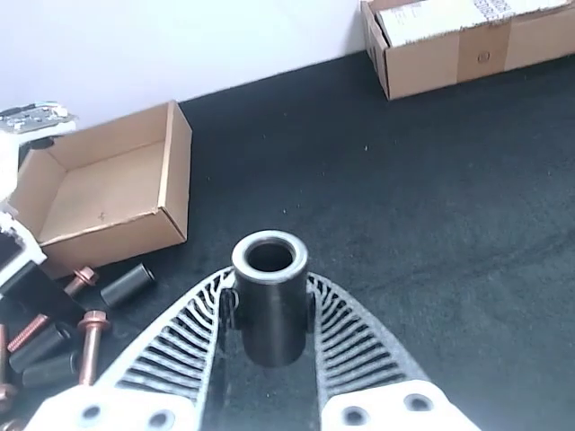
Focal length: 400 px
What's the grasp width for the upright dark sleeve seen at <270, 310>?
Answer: About 1.9 cm across.
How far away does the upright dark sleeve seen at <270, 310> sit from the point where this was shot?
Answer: Its depth is about 10.7 cm.
